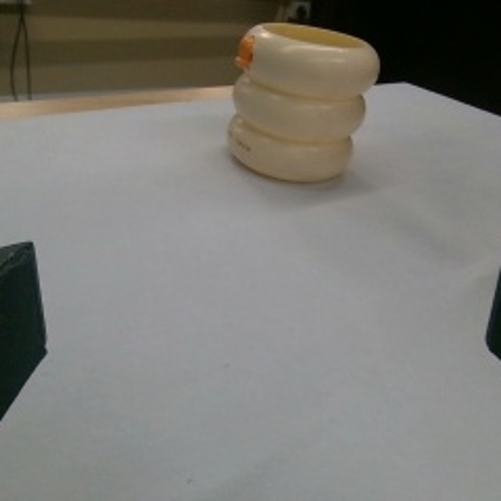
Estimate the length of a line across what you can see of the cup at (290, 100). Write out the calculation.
True span ~ 9.7 cm
Edges: (235, 87), (362, 119)
Apparent span = sqrt((362 - 235)**2 + (119 - 87)**2) = 131 px
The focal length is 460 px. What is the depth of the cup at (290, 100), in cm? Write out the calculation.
Depth = focal length * true span / apparent span = 460 * 9.7 / 131 = 34.1 cm
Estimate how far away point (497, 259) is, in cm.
29.9
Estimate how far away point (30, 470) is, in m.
0.149
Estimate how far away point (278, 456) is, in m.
0.165
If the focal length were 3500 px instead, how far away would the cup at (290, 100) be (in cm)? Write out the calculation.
Depth = focal length * true span / apparent span = 3500 * 9.7 / 131 = 259.2 cm
